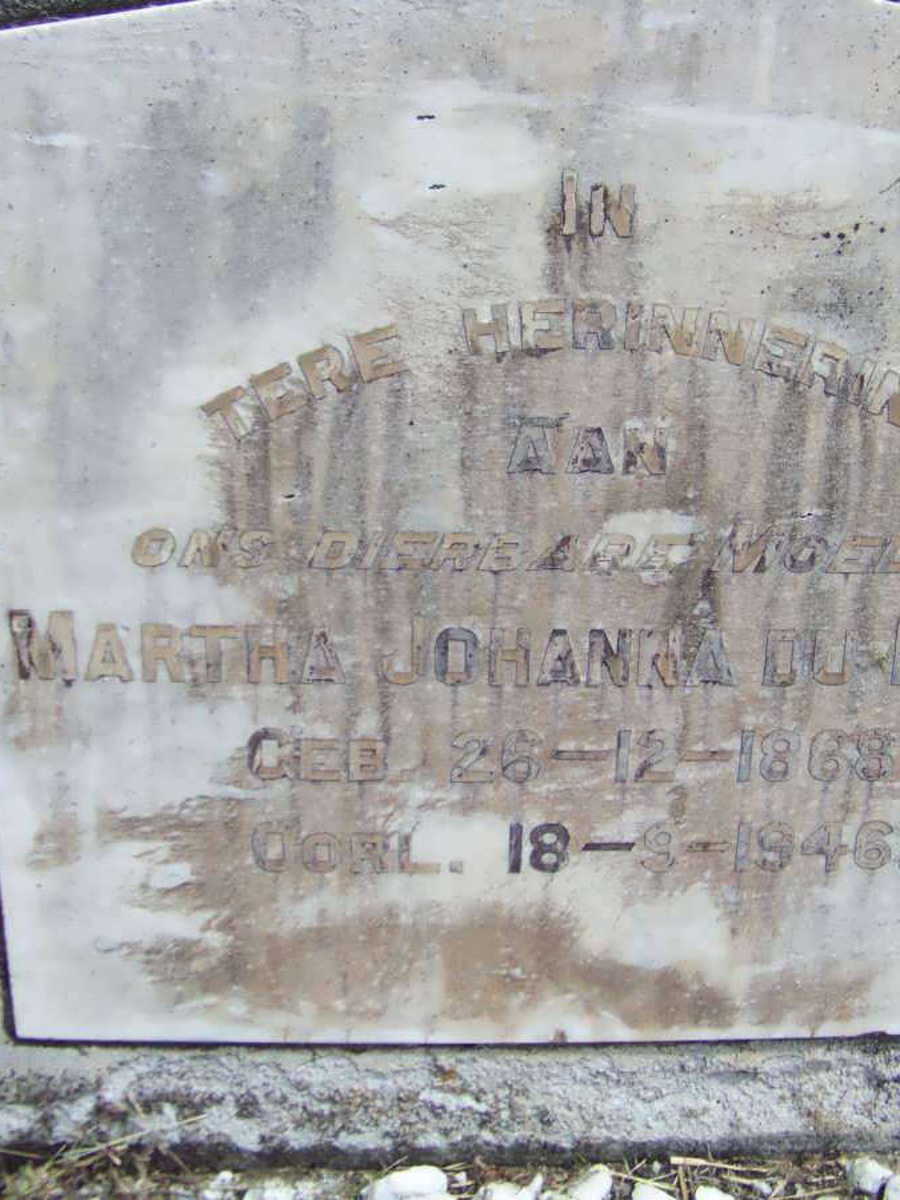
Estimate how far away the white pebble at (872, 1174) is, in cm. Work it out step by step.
Endpoints: (846, 1174), (894, 1174)
True span ≈ 2.7 cm
Apparent span = 894 - 846 = 48 px
Focal length ≈ 1660 px
Distance = focal length · true span / apparent span = 1660 · 2.7 / 48 = 93.4 cm
